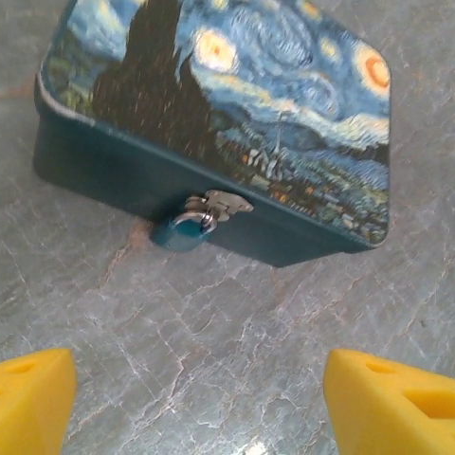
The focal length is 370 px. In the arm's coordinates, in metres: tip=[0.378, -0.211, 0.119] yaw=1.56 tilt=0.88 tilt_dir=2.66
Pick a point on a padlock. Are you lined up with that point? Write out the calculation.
Padlock: at (181, 230)
Spot straight below the gripper: (99, 357)
Error right in the image ≈ 0.031 m
Error up in the image ≈ 0.062 m
Image right, in the arm's axes = (cos(yaw), sin(yaw)) = (cos(1.56), sin(1.56)) = (0.011, 1.000)
Image up, in the arm's axes = (-sin(yaw), cos(yaw)) = (-1.000, 0.011)
Move = error right * image right + error up * image up = 0.031 * (0.011, 1.000) + 0.062 * (-1.000, 0.011) = (-0.062, 0.032) m
Target = tip + move = (0.378, -0.211) + (-0.062, 0.032) = (0.316, -0.179) m
Distance to move = sqrt((-0.062)^2 + 0.032^2) = 0.070 m
Lined up (within 0.02 m)? 0.070 >= 0.02, so no
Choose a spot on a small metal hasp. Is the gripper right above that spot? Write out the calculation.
Small metal hasp: at (223, 201)
Spot straight below the gripper: (99, 357)
Error right in the image ≈ 0.033 m
Error up in the image ≈ 0.065 m
Image right, in the arm's axes = (cos(yaw), sin(yaw)) = (cos(1.56), sin(1.56)) = (0.011, 1.000)
Image up, in the arm's axes = (-sin(yaw), cos(yaw)) = (-1.000, 0.011)
Move = error right * image right + error up * image up = 0.033 * (0.011, 1.000) + 0.065 * (-1.000, 0.011) = (-0.065, 0.034) m
Target = tip + move = (0.378, -0.211) + (-0.065, 0.034) = (0.313, -0.177) m
Distance to move = sqrt((-0.065)^2 + 0.034^2) = 0.073 m
Lined up (within 0.02 m)? 0.073 >= 0.02, so no
